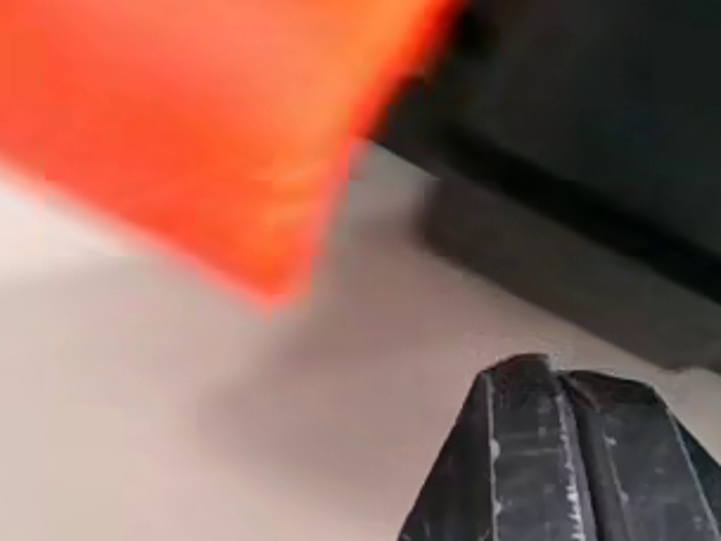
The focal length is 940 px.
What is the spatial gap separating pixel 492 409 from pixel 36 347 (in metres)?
0.05

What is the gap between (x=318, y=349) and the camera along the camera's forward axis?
0.11m

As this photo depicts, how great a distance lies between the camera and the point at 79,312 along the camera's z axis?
0.11m

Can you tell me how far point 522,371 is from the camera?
0.08 metres

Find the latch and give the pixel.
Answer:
(193,65)

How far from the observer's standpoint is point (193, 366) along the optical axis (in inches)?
4.18

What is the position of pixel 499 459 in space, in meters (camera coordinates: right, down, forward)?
(0.011, 0.014, 0.071)

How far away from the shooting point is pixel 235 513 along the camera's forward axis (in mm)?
101

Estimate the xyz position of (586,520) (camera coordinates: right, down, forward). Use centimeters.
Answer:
(1.6, 1.8, 6.5)

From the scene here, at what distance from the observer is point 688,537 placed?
0.207ft

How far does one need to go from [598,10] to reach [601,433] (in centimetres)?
3.2

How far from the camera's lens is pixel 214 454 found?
103mm

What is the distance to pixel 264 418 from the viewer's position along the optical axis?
0.342ft
